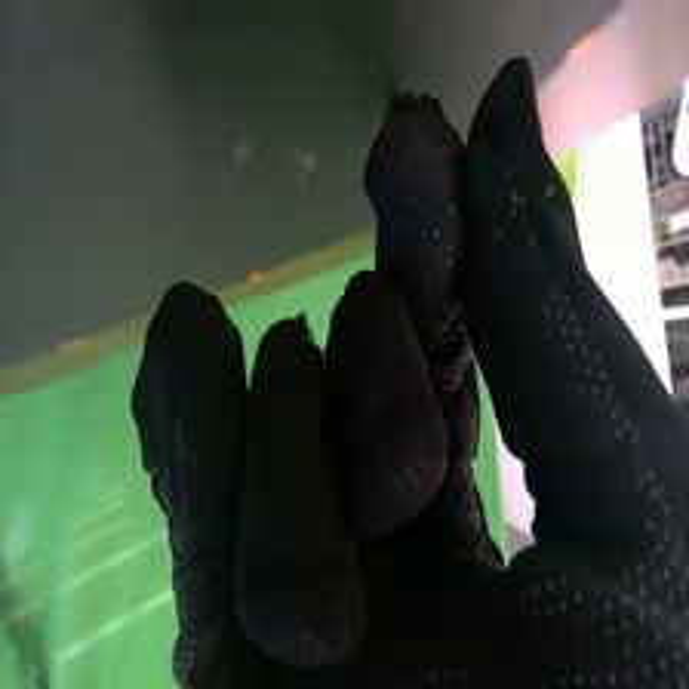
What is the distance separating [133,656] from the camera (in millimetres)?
1136

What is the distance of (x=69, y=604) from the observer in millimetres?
1081

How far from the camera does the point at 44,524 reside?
41.84 inches

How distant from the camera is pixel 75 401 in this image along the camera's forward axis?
1.093 m

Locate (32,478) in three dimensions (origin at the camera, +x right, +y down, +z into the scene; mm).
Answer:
(-965, 234, 1054)

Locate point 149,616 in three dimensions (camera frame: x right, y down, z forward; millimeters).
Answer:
(-665, 518, 1154)

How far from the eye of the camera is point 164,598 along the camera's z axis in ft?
3.837

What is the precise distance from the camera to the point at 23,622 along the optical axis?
3.415 feet

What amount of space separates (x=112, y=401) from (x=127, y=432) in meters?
0.073

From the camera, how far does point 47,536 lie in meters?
1.065

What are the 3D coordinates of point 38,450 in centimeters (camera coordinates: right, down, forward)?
(-95.3, 18.8, 106.1)

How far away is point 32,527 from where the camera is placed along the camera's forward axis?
3.452 ft

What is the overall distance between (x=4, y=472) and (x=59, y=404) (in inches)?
6.70

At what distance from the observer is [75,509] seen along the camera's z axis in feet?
3.576
